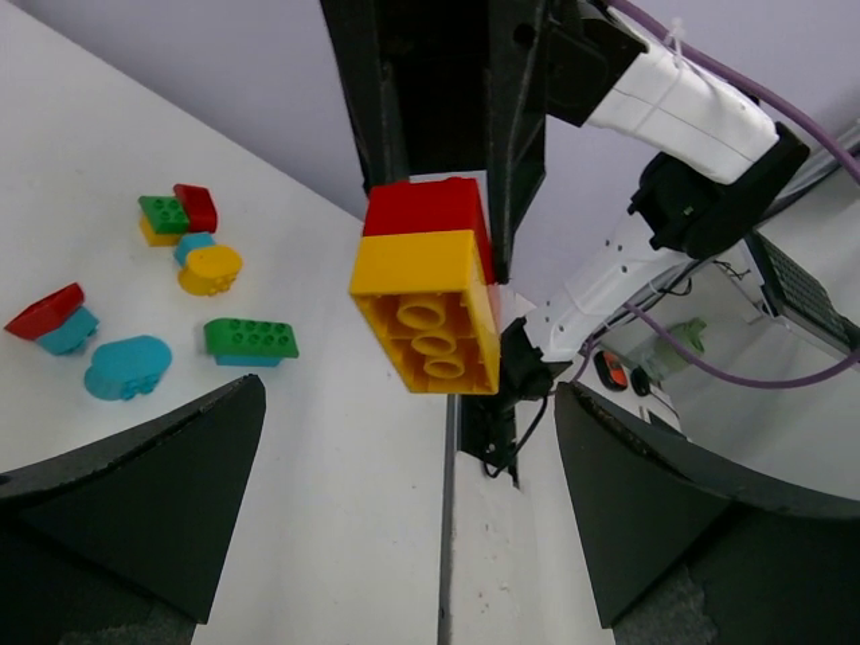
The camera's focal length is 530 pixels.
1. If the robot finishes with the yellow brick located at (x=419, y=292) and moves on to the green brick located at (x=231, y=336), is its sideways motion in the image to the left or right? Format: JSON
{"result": "left"}
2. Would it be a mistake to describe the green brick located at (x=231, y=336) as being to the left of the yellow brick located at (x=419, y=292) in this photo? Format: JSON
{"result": "no"}
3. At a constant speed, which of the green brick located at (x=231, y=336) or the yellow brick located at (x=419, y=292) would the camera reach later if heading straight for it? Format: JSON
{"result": "the green brick"}
